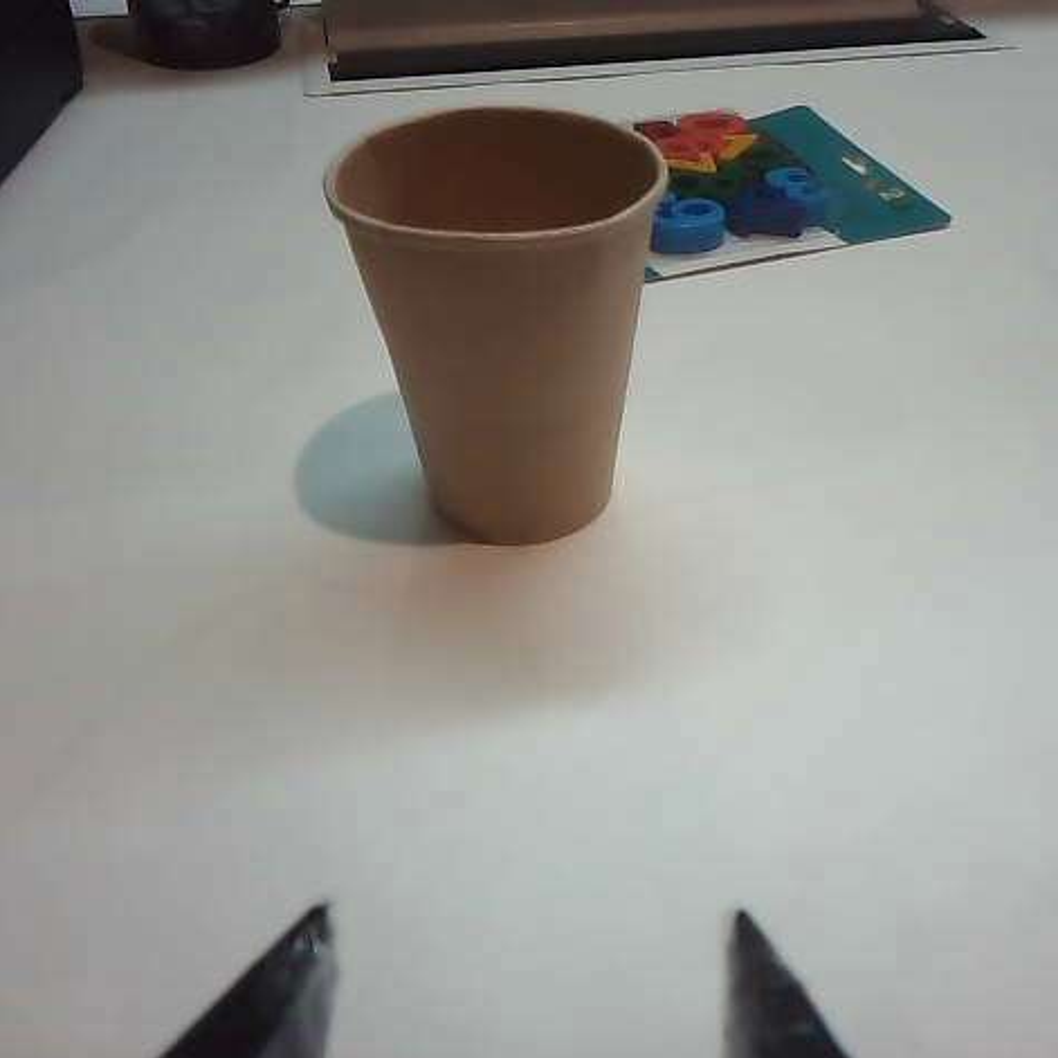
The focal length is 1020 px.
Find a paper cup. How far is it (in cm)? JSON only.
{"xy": [502, 382], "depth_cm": 23.4}
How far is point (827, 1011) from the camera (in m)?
0.19
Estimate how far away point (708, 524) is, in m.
0.28
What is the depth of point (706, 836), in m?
0.21
